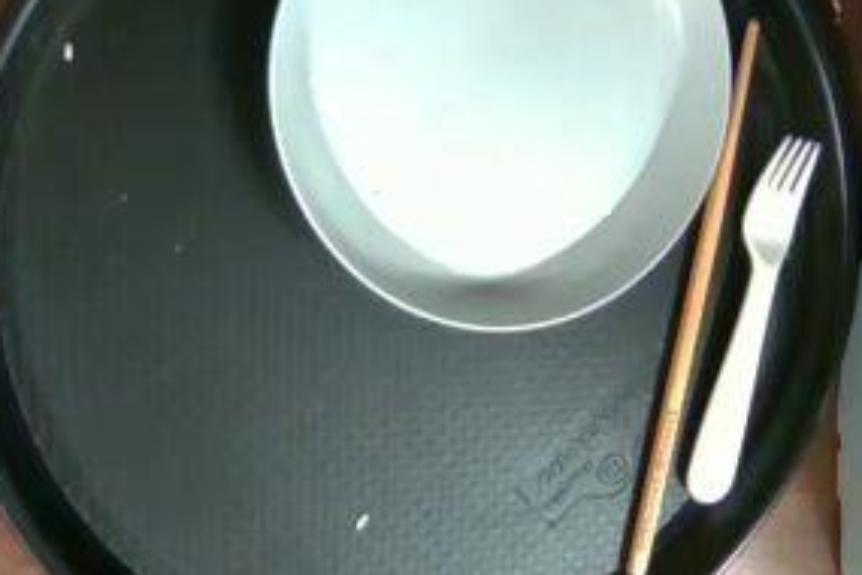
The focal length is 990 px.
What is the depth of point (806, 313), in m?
0.43
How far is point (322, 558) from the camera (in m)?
0.37
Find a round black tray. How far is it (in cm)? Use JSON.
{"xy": [313, 479], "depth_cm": 37.0}
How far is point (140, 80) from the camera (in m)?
0.34
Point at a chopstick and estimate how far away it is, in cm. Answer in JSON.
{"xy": [663, 449], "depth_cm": 41.3}
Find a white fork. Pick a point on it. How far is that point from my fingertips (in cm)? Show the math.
Where the fingertips would meet: pixel (409, 528), depth: about 9.5 cm
White fork: pixel (775, 198), depth: about 42.1 cm
Ahead = object depth - fingertip depth = 42.1 - 9.5 = 32.6 cm
Right of the fingertips: about 15.4 cm
Down from the fingertips: about -2.6 cm
Distance = sqrt(ahead^2 + right^2 + down^2) = sqrt(32.6^2 + 15.4^2 + (-2.6)^2) = 36.1 cm
